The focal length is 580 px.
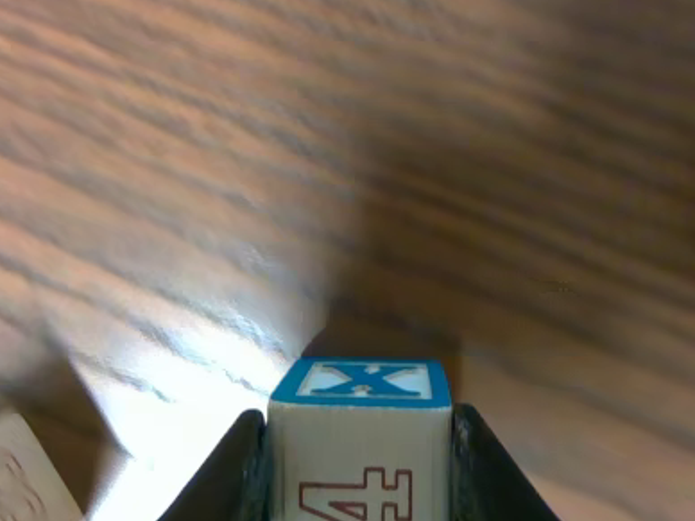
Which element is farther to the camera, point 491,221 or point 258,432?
point 491,221

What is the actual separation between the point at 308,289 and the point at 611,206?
2.49 inches

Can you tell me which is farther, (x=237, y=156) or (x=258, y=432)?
(x=237, y=156)

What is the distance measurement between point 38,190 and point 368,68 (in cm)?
7.4

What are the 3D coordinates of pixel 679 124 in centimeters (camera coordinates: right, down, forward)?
(6.6, -2.7, 11.3)

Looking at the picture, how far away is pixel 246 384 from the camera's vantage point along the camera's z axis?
12.4 centimetres

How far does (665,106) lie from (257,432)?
98mm

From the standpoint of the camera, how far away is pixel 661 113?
11.3cm

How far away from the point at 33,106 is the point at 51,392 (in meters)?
0.062

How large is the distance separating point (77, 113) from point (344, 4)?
60 millimetres

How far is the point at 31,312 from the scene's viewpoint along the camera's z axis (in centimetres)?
12.5

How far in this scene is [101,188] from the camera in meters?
0.122

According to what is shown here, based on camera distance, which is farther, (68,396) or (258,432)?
(68,396)

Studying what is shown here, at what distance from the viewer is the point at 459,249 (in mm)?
118

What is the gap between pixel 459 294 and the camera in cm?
11.9

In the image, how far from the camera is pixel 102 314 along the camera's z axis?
0.124m

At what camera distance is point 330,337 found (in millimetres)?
121

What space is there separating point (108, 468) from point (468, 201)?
9.6cm

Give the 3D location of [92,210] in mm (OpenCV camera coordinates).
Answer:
(-54, -11, 122)

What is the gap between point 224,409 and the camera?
0.408 feet

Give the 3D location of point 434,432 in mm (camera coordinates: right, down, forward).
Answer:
(13, 25, 87)
